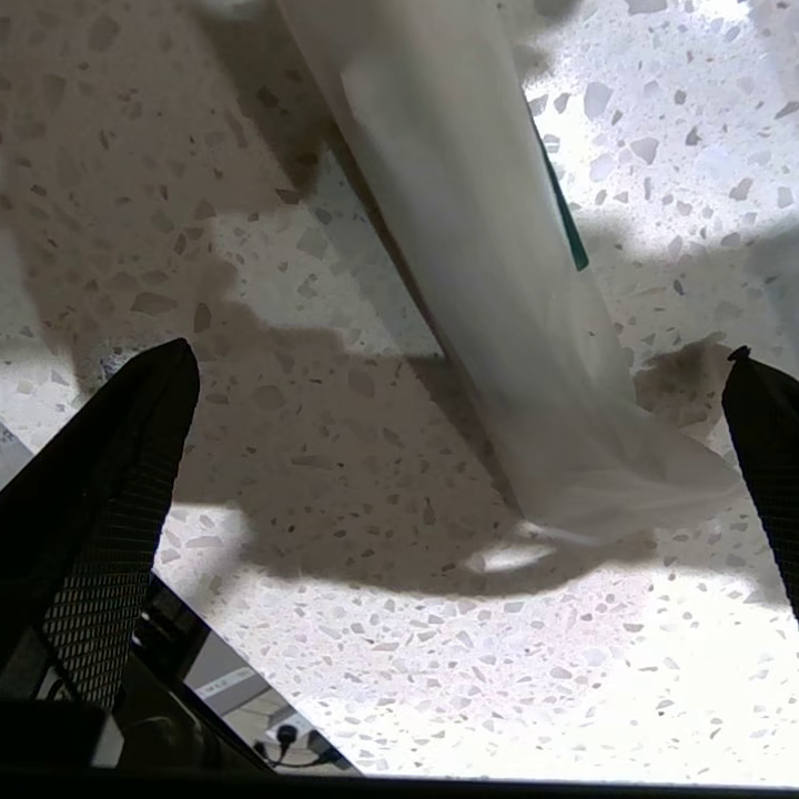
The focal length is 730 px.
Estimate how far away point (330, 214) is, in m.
0.122
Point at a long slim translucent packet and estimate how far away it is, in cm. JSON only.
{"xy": [491, 289], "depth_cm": 11.9}
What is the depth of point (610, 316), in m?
0.130
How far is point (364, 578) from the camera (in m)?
0.159
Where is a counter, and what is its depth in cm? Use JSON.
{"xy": [312, 667], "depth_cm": 17.3}
